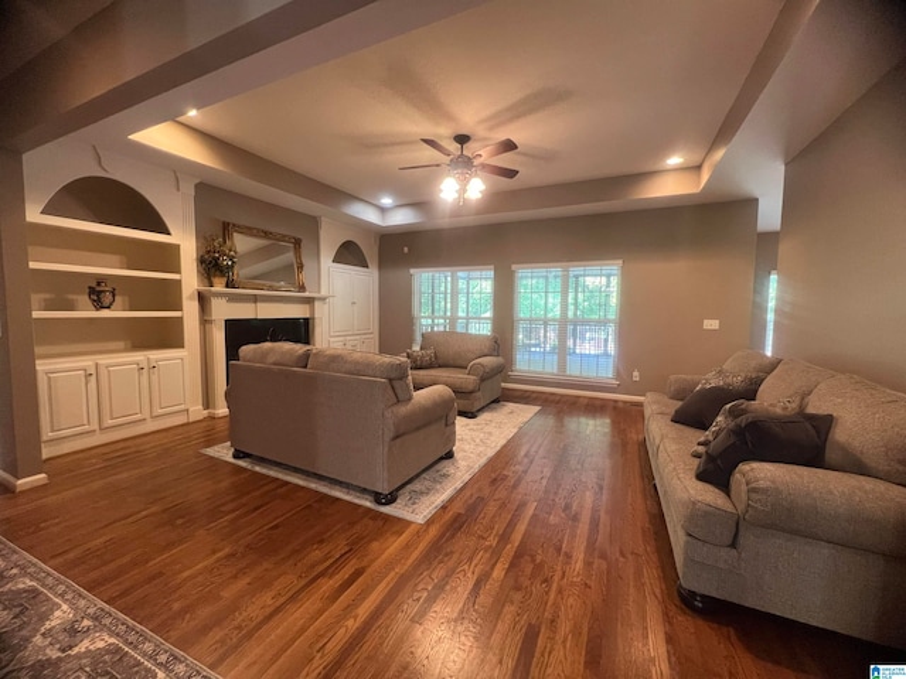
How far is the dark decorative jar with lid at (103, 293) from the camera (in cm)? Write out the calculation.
Edge pixels: (100, 279), (100, 310)
True size ~ 29.5 cm
Size in pixels = 310 - 279 = 31 px
Focal length ~ 370 px
Distance = focal length * true size / size in pixels = 370 * 29.5 / 31 = 352.1 cm
